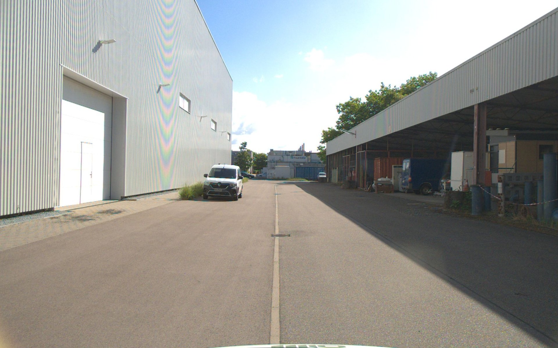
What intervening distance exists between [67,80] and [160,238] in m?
9.02

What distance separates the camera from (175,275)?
22.6 ft

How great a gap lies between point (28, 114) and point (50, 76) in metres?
1.72

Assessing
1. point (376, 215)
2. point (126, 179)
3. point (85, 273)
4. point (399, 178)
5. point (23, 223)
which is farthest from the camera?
point (399, 178)

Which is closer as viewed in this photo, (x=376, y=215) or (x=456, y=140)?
(x=376, y=215)

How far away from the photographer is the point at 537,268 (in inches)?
290

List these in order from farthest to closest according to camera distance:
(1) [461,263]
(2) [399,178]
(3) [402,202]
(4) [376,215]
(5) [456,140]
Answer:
(5) [456,140] → (2) [399,178] → (3) [402,202] → (4) [376,215] → (1) [461,263]

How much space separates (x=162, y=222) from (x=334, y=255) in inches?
248

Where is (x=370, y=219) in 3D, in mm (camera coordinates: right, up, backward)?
(2762, -1478, -14940)

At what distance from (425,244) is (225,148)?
53185mm

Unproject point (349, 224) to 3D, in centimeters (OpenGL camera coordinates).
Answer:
(197, -150, -1397)

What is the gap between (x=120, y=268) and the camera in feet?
23.9

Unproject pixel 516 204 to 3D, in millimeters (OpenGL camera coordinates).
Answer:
(7621, -1023, -15360)

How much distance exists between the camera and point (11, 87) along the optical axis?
1195 centimetres

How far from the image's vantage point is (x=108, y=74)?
18.7 m

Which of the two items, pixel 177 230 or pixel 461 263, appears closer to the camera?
pixel 461 263

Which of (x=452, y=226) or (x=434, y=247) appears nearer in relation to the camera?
(x=434, y=247)

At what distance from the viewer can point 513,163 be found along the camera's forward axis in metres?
18.9

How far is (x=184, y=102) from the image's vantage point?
3509 centimetres

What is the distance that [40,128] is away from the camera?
44.1 feet

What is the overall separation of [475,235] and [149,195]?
1800cm

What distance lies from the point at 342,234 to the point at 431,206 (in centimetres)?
963

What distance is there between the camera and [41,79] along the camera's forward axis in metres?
13.4
